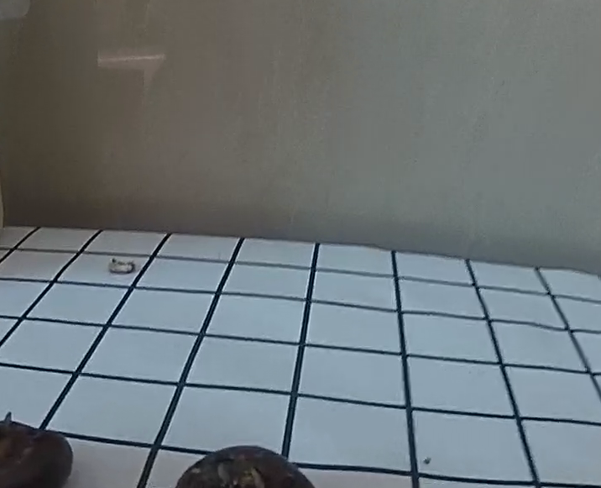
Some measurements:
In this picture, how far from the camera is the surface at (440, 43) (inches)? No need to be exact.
14 inches, roughly.

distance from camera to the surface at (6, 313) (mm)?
Approximately 299 millimetres.

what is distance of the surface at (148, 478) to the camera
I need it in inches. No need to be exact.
8 inches or so.

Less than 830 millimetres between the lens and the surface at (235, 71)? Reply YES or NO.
YES

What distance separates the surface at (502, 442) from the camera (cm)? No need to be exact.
I'd say 23 centimetres.

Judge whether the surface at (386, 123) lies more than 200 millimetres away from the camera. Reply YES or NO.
YES

